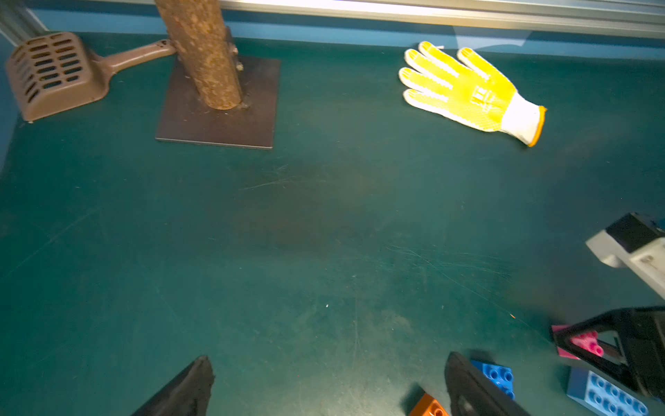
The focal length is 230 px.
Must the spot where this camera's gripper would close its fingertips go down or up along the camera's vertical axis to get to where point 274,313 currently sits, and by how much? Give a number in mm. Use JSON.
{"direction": "down", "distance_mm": 45}

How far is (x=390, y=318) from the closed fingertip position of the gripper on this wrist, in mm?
188

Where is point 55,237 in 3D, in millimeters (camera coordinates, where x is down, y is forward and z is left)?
(18, 254, 300)

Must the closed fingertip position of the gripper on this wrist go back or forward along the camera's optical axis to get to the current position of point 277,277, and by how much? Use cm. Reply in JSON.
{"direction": "forward", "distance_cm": 16.7}

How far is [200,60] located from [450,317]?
0.385 meters

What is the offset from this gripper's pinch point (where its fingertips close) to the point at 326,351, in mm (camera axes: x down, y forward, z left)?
(80, 151, 3)

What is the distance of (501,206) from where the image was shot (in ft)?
1.034

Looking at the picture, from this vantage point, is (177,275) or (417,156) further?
(417,156)

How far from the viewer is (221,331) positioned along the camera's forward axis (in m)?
0.242

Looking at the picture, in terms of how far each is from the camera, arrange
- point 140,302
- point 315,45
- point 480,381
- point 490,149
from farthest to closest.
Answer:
point 315,45, point 490,149, point 140,302, point 480,381

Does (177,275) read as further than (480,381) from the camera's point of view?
Yes

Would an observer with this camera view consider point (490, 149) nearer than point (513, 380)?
No

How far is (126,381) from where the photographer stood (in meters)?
0.223

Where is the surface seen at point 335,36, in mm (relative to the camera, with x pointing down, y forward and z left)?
(-272, 371, -11)

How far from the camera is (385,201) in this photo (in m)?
0.301

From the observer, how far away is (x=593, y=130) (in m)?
0.369

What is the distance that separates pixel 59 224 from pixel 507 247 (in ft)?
1.750

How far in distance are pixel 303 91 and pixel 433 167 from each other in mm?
211

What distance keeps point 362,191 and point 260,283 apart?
16.0 centimetres

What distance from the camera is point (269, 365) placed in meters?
0.238

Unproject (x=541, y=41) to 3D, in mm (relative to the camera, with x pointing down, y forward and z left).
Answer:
(-283, 395, -361)

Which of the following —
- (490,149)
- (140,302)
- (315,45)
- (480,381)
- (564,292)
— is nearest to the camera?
(480,381)

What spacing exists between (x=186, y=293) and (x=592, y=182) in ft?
1.840

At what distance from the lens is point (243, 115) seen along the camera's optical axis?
0.316m

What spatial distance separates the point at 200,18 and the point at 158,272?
24.2cm

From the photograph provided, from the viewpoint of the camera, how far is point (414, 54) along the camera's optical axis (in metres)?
0.360

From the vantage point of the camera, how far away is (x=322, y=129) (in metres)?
0.323
